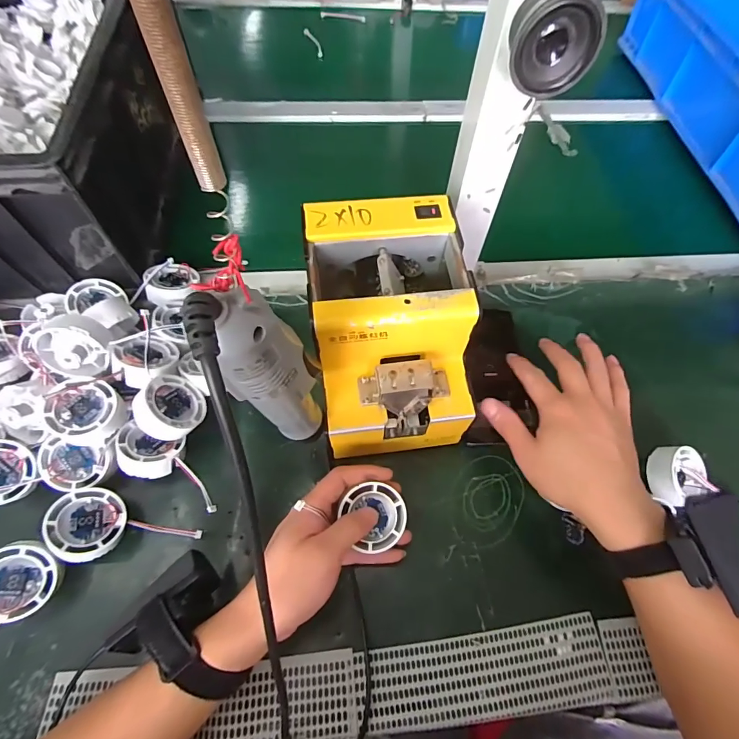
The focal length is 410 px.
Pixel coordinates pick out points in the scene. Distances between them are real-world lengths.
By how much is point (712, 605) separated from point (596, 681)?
0.370 feet

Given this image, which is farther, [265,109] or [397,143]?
[397,143]

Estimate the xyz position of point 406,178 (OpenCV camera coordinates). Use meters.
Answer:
(0.105, -0.520, 1.152)

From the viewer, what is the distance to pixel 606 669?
0.310 metres

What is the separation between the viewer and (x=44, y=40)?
58.7 centimetres

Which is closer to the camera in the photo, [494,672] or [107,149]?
[494,672]

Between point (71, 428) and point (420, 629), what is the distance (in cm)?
32.8

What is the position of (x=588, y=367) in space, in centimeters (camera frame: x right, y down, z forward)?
(19.3, -0.1, 35.2)

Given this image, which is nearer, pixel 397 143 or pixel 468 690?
pixel 468 690

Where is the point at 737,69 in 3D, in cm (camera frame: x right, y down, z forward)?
(48.5, -39.3, 53.7)

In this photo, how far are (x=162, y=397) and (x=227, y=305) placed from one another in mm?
242

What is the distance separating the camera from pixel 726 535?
240mm

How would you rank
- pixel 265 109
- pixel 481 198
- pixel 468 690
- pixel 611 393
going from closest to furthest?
pixel 468 690 < pixel 611 393 < pixel 481 198 < pixel 265 109

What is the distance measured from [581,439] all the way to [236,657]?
0.958 feet

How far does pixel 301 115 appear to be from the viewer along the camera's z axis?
646 millimetres

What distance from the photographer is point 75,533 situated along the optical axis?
33.6 cm

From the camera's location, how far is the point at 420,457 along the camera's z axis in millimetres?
398

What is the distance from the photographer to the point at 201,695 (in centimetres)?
26.3

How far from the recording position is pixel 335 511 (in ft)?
1.053

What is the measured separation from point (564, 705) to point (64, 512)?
1.387ft

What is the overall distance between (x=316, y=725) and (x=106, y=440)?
281mm

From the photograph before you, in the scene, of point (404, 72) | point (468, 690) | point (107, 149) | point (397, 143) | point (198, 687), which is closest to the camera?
point (198, 687)

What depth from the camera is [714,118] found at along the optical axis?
575 millimetres
